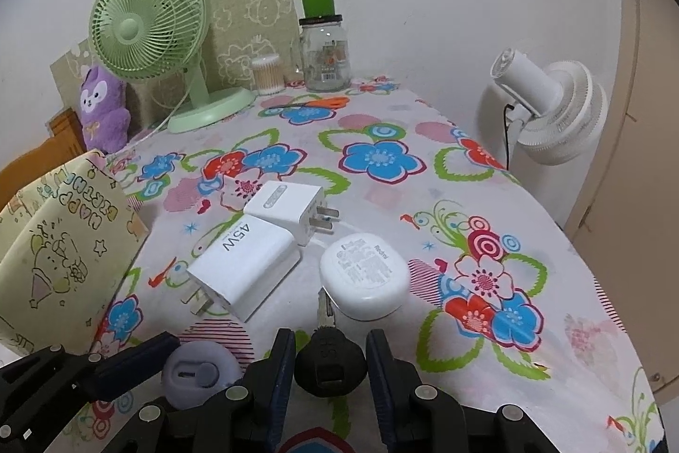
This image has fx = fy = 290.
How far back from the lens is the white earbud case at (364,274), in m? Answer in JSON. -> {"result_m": 0.150}
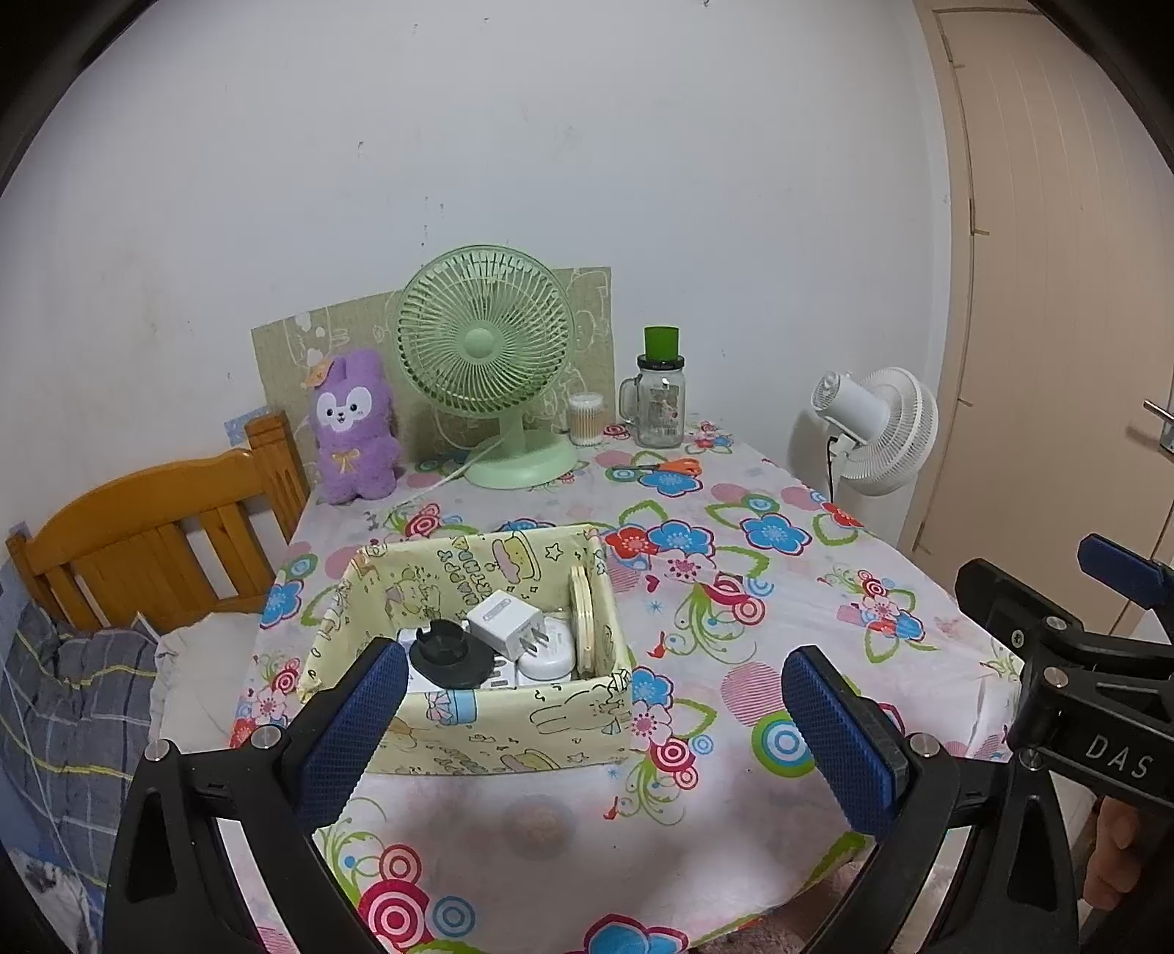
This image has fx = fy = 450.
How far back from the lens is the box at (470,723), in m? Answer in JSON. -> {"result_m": 0.218}
